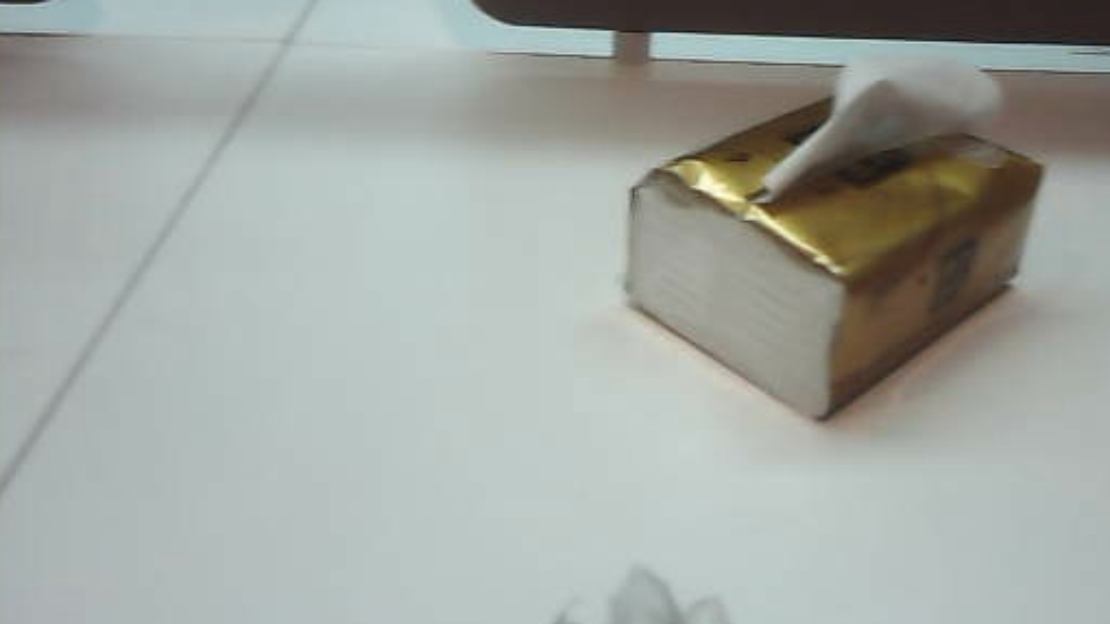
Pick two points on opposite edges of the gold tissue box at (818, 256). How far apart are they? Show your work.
Real size ≈ 14.5 cm
Endpoints: (630, 207), (984, 300)
Size in the image = √((984 - 630)² + (300 - 207)²) = 366 px
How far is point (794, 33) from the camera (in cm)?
60.0
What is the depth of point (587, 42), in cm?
62.7
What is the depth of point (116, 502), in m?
0.284
